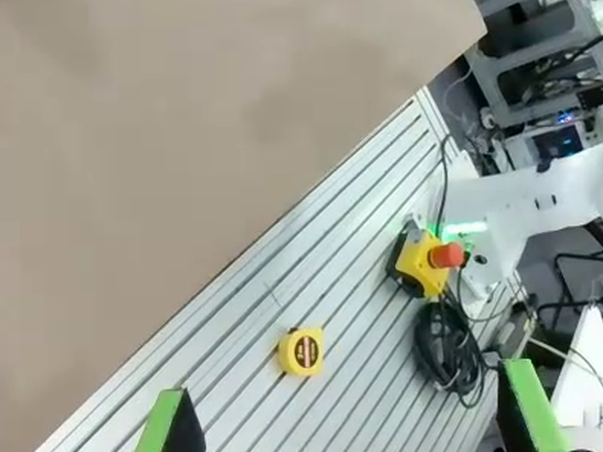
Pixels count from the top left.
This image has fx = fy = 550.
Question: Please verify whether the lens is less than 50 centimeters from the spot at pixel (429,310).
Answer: nope

